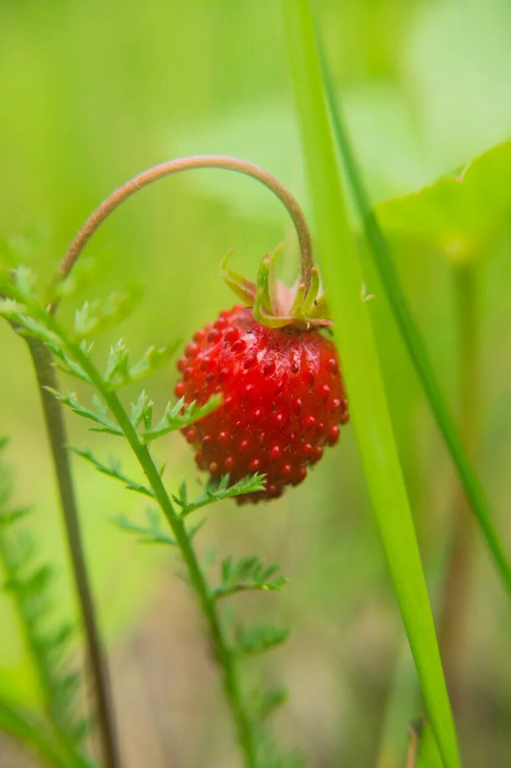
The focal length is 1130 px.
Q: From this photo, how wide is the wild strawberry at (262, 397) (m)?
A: Approximately 0.012 m
